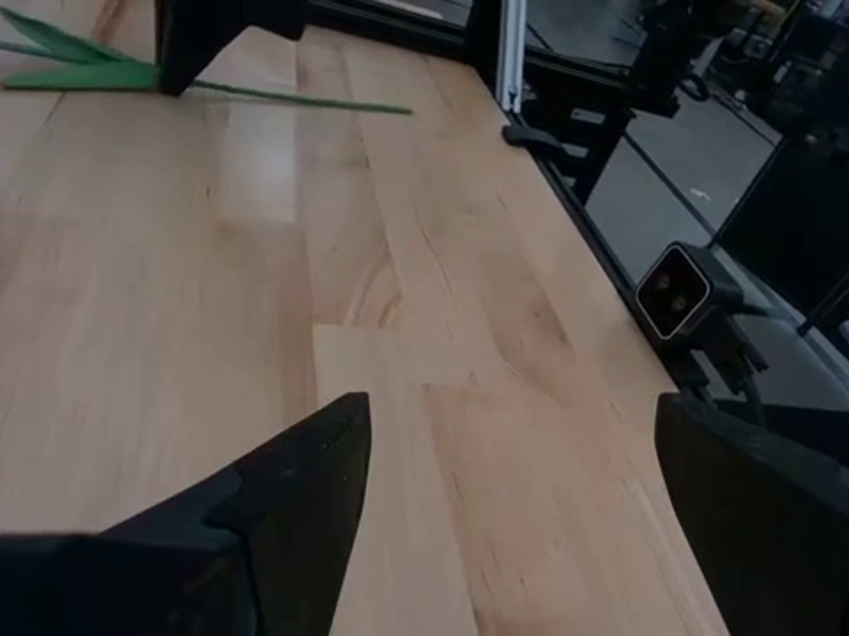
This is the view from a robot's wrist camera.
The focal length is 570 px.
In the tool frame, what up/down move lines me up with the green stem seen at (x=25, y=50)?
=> 9.5 cm up
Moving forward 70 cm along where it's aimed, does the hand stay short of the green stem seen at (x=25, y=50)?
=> no
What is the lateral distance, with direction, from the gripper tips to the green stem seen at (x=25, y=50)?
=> 28.9 cm to the left
